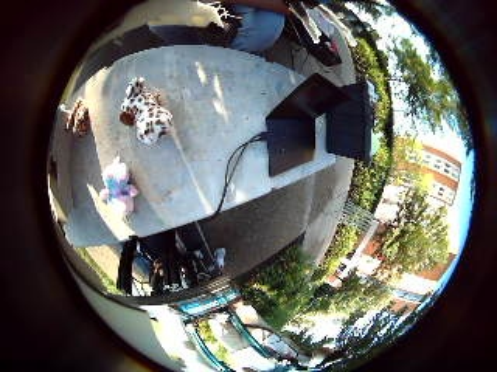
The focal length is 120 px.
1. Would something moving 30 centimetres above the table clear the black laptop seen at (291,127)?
Yes
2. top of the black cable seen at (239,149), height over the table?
1.6 centimetres
